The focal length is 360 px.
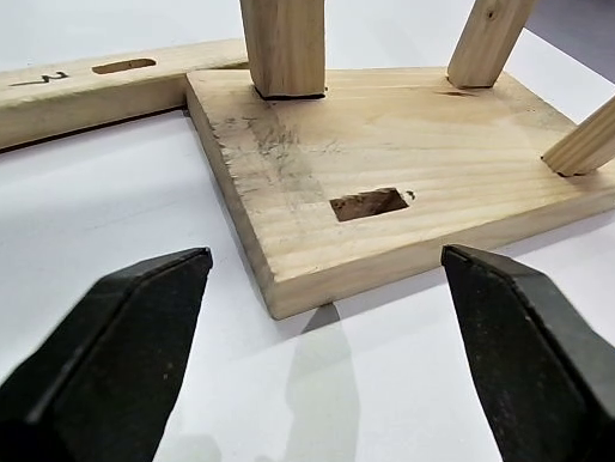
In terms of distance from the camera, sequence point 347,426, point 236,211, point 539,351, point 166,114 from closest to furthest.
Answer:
point 539,351
point 347,426
point 236,211
point 166,114

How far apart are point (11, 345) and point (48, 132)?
115 millimetres

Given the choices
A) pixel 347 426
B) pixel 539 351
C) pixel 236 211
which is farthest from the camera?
pixel 236 211

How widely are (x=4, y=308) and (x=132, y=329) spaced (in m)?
0.104

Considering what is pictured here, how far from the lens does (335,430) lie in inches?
4.83

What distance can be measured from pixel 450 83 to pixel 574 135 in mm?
96

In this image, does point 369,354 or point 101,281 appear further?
point 369,354

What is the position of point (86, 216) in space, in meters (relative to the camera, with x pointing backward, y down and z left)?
(-0.165, -0.007, 0.098)

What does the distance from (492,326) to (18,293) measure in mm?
159

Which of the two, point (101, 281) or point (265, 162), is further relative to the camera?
point (265, 162)

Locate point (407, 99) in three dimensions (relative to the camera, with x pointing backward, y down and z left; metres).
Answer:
(-0.230, -0.083, -0.064)

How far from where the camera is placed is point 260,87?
0.202 meters

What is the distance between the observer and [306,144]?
0.183 m

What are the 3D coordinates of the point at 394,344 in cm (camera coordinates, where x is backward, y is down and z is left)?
(-14.5, 4.6, -3.5)

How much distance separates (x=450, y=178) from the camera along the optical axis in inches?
7.14

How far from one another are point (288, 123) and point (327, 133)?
2.1cm

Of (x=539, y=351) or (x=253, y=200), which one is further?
(x=253, y=200)

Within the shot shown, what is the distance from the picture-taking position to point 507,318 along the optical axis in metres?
0.067

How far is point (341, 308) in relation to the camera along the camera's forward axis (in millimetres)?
153

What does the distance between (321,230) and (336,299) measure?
3.1 centimetres

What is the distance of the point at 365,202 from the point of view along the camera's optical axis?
0.528ft

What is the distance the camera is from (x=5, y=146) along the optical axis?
0.603 ft

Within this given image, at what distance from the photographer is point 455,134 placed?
21.1 centimetres
